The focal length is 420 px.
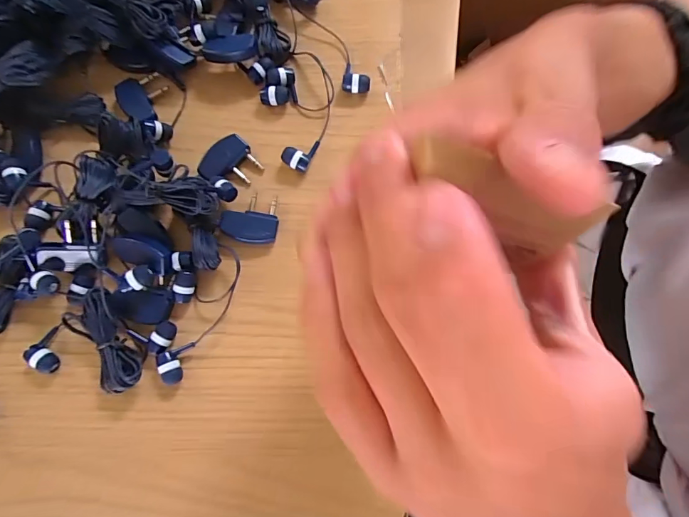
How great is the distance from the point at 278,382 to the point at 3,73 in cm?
24.1

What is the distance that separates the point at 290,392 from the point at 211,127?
179 mm

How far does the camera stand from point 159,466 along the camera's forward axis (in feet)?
0.768

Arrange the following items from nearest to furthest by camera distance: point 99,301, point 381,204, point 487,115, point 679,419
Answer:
point 381,204 → point 487,115 → point 99,301 → point 679,419

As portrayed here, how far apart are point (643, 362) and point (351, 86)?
0.270 meters

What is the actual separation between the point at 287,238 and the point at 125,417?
13.9cm

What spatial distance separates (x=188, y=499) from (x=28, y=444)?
98 millimetres

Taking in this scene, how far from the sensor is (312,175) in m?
0.270

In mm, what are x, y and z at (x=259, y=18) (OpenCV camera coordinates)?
(-57, -162, 281)

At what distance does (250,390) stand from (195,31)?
0.233 m

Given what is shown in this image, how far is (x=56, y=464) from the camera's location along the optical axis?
0.234 m

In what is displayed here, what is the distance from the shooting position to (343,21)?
0.971ft

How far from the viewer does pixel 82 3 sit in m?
0.251

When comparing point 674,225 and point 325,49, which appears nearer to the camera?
point 674,225

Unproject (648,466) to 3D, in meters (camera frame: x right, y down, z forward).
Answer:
(0.213, 0.146, 0.290)

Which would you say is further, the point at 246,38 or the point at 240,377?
the point at 246,38

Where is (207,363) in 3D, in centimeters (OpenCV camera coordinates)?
(-8.1, 6.2, 24.5)

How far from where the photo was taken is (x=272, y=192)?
26.7 centimetres

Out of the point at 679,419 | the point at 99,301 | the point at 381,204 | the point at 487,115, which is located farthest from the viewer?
the point at 679,419

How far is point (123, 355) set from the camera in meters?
0.233

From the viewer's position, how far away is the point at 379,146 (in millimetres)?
121

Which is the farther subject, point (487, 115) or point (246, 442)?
point (246, 442)

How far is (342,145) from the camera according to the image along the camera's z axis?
27.4 cm
